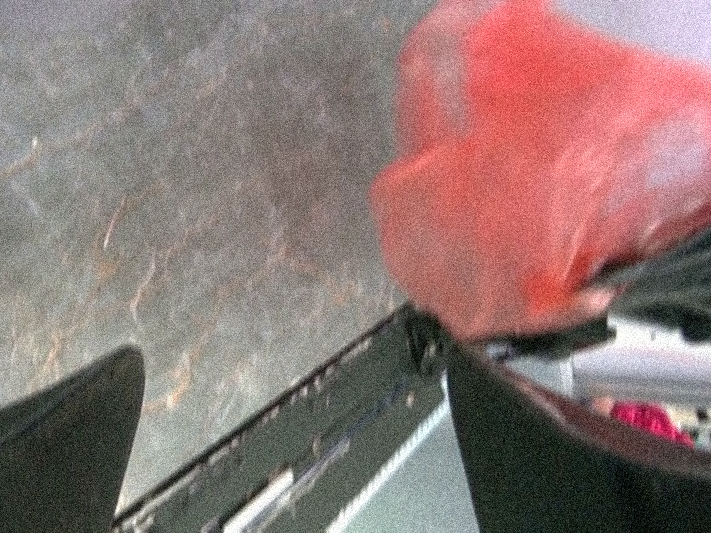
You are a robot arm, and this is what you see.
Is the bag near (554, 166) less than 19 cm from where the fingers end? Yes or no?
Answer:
yes
